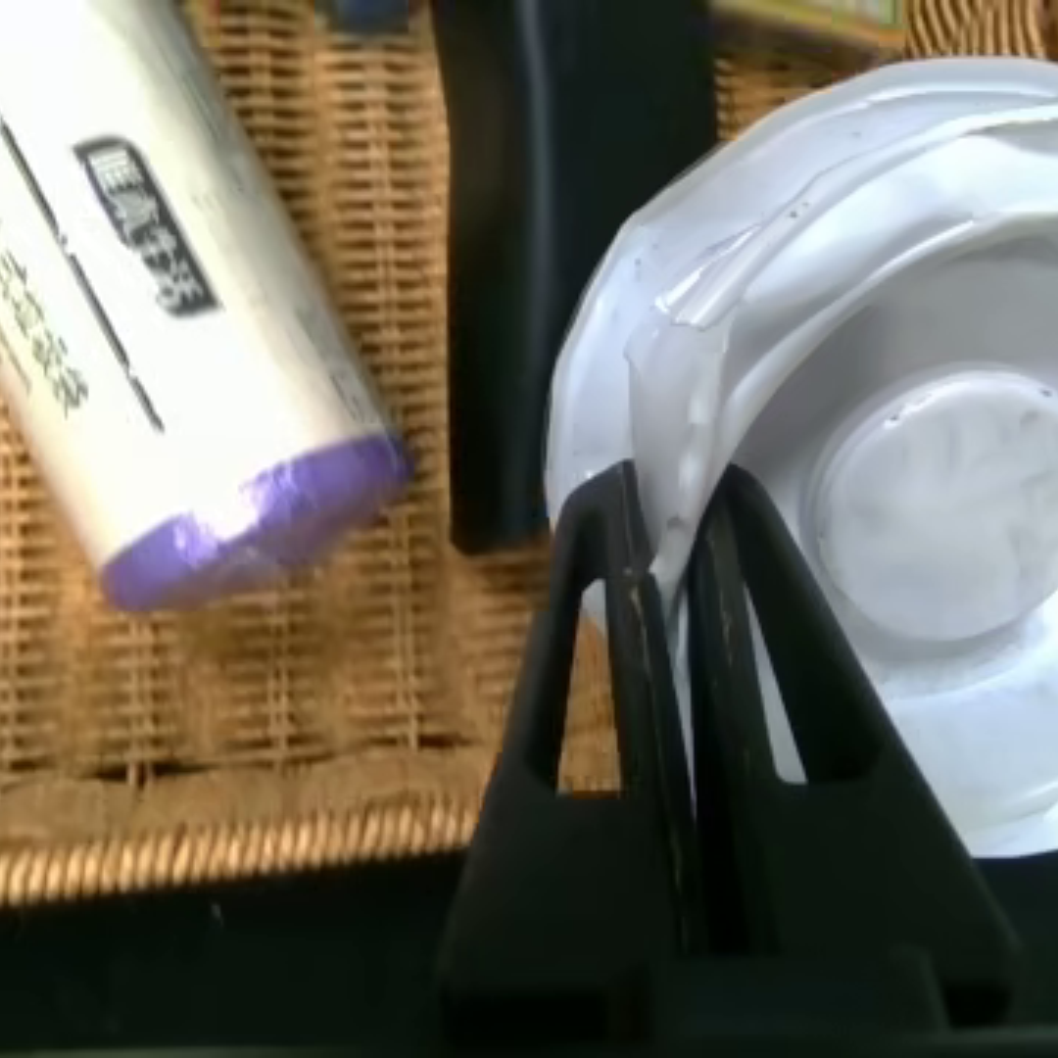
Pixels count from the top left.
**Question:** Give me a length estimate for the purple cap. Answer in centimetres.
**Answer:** 6.0 cm

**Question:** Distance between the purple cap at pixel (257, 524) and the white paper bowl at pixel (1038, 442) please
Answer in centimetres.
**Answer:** 12.4 cm

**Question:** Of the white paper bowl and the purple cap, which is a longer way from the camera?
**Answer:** The purple cap

